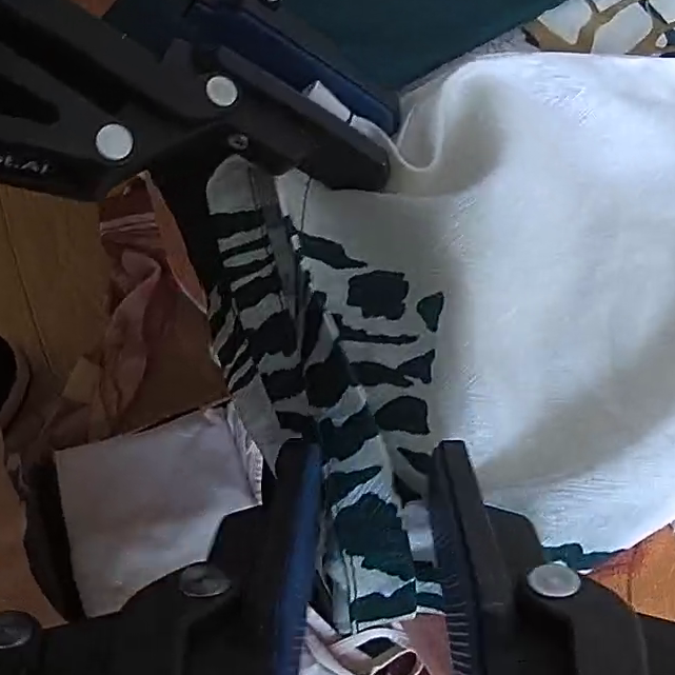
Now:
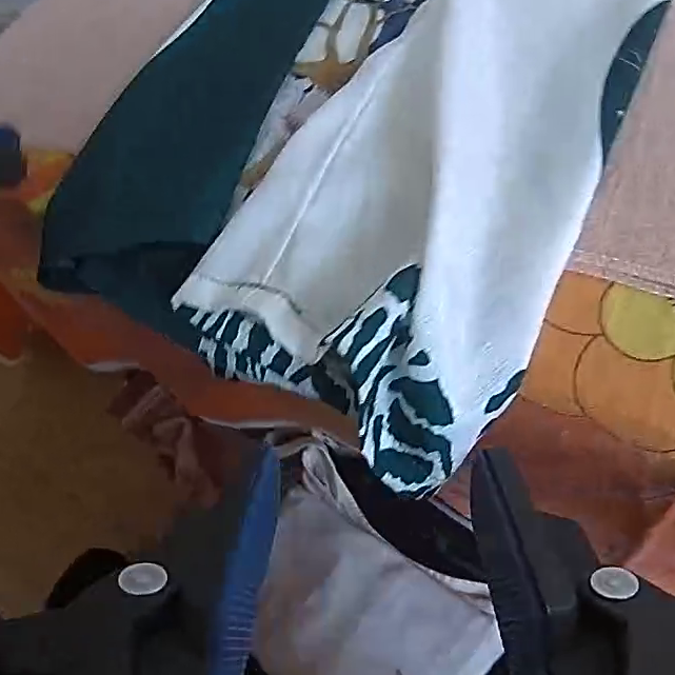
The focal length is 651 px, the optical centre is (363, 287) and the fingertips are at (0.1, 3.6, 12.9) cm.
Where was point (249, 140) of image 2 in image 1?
[432, 60]
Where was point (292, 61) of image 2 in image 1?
[532, 16]
